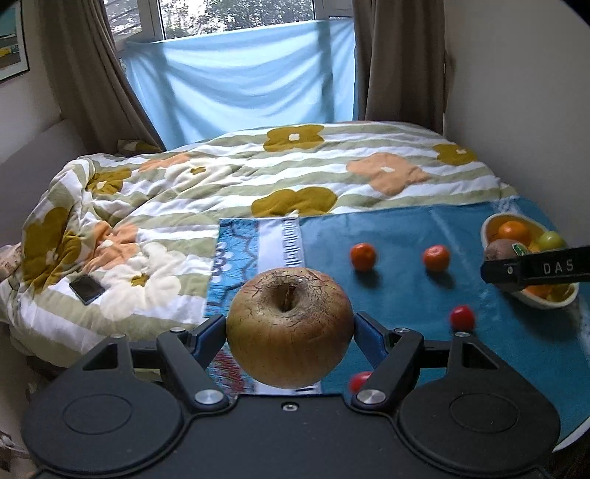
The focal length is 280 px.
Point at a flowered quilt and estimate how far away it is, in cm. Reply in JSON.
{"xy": [229, 177], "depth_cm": 97.7}
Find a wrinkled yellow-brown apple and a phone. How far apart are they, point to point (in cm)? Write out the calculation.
Wrinkled yellow-brown apple: at (289, 325), depth: about 11.9 cm
Phone: at (87, 288), depth: about 63.1 cm
Difference across the image: about 58.8 cm
Depth difference = 63.1 - 11.9 = 51.2 cm
Distance = sqrt(difference across the image^2 + depth difference^2) = sqrt(58.8^2 + 51.2^2) = 78.0 cm
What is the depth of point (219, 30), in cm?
108.5
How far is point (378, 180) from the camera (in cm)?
86.1
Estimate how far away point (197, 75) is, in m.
1.240
